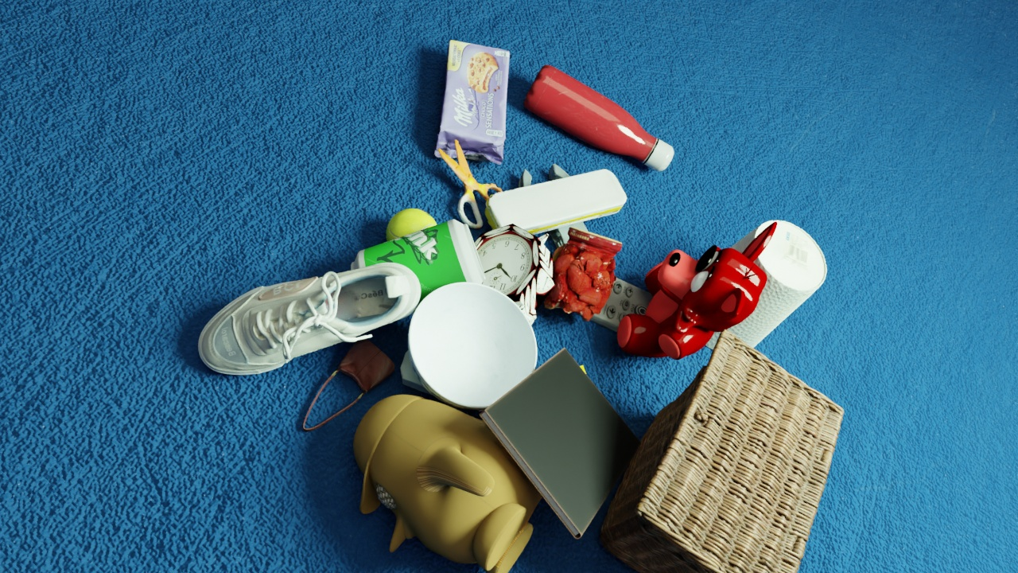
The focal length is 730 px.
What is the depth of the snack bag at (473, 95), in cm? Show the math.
Edge pixels: (482, 45), (469, 158)
Real size across the view ≈ 16.4 cm
Size in the image = √((482 − 469)² + (158 − 45)²) = 114 px
Distance = focal length × real size ÷ size in the image = 730 × 16.4 ÷ 114 = 105.0 cm
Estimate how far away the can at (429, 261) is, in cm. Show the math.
Edge pixels: (351, 268), (468, 229)
Real size across the view ≈ 14.4 cm
Size in the image = √((468 − 351)² + (268 − 229)²) = 123 px
Distance = focal length × real size ÷ size in the image = 730 × 14.4 ÷ 123 = 85.5 cm
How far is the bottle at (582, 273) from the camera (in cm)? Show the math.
Edge pixels: (592, 233), (569, 313)
Real size across the view ≈ 10.6 cm
Size in the image = √((592 − 569)² + (313 − 233)²) = 83 px
Distance = focal length × real size ÷ size in the image = 730 × 10.6 ÷ 83 = 93.2 cm
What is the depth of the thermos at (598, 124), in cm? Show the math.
Edge pixels: (532, 83), (671, 161)
Real size across the view ≈ 24.1 cm
Size in the image = √((671 − 532)² + (161 − 83)²) = 159 px
Distance = focal length × real size ÷ size in the image = 730 × 24.1 ÷ 159 = 110.6 cm
